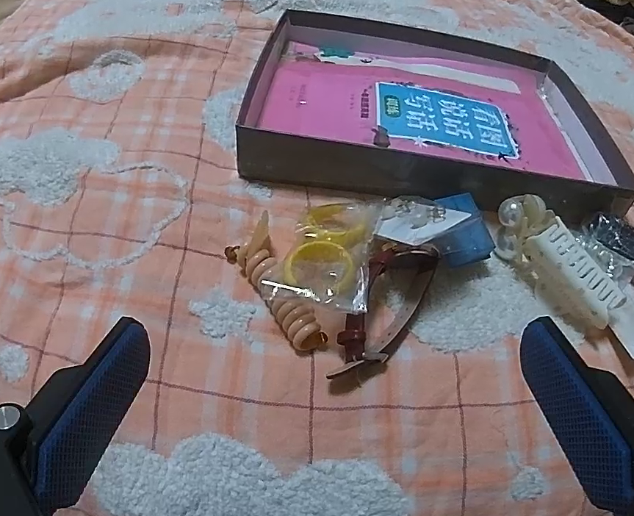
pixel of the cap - Not in this picture.
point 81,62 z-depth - 0.360 meters.
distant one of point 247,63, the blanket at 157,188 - Point 247,63.
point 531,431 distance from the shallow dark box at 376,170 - 0.183 meters.
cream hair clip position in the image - 571,276
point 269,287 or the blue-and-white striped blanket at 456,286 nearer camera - Blue-and-white striped blanket not visible.
